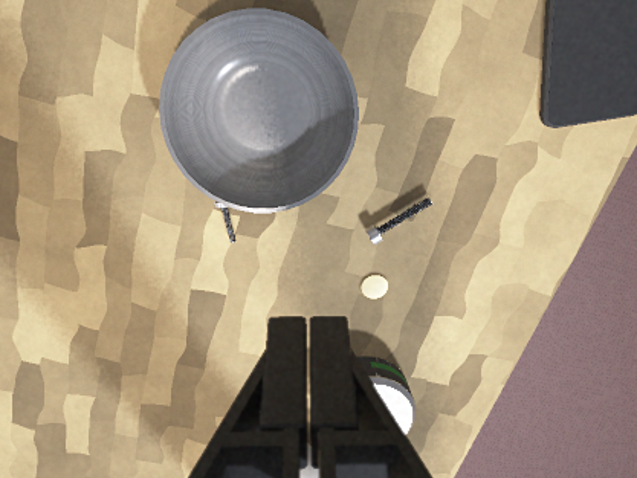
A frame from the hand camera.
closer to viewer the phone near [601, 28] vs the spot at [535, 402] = the phone near [601, 28]
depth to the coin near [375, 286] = 360 mm
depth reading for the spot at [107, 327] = 361 mm
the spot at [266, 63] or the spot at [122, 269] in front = the spot at [266, 63]
